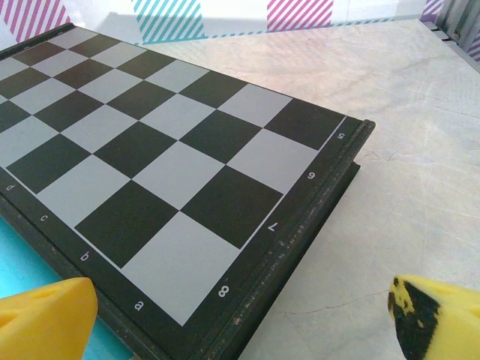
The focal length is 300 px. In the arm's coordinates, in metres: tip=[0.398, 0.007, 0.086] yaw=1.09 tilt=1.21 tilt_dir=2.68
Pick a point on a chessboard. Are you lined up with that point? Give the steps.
Chessboard: at (150, 150)
Going straight down, the gripper lands at: (245, 324)
Error right in the picture ≈ -0.058 m
Error up in the picture ≈ 0.105 m
Picture right, in the arm's axes = (cos(yaw), sin(yaw)) = (cos(1.09), sin(1.09)) = (0.462, 0.887)
Picture up, in the arm's axes = (-sin(yaw), cos(yaw)) = (-0.887, 0.462)
Move = error right × picture right + error up × picture up = -0.058 × (0.462, 0.887) + 0.105 × (-0.887, 0.462) = (-0.120, -0.003) m
New position = tip + move = (0.398, 0.007) + (-0.120, -0.003) = (0.278, 0.004) m
Length of the move = √((-0.120)² + (-0.003)²) = 0.120 m
Lined up (within 0.02 m)? 0.120 ≥ 0.02, so no
